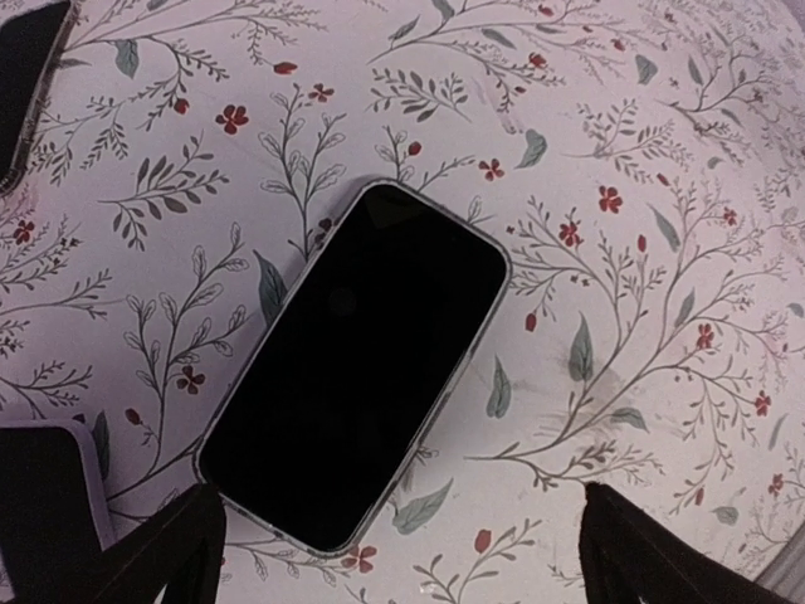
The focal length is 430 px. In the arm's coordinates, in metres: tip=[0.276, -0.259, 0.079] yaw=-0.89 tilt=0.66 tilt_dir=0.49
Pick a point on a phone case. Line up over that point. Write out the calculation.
Phone case: at (420, 198)
Where the gripper would land: (375, 463)
Gap right in the image: about 0.018 m
Gap up in the image: about 0.109 m
Image right, in the arm's axes = (cos(yaw), sin(yaw)) = (cos(-0.89), sin(-0.89)) = (0.629, -0.777)
Image up, in the arm's axes = (-sin(yaw), cos(yaw)) = (0.777, 0.629)
Move = gap right * image right + gap up * image up = 0.018 * (0.629, -0.777) + 0.109 * (0.777, 0.629) = (0.096, 0.055) m
New position = tip + move = (0.276, -0.259) + (0.096, 0.055) = (0.372, -0.204) m
Length of the move = sqrt(0.096^2 + 0.055^2) = 0.111 m
Already lined up (within 0.02 m)? 0.111 >= 0.02, so no
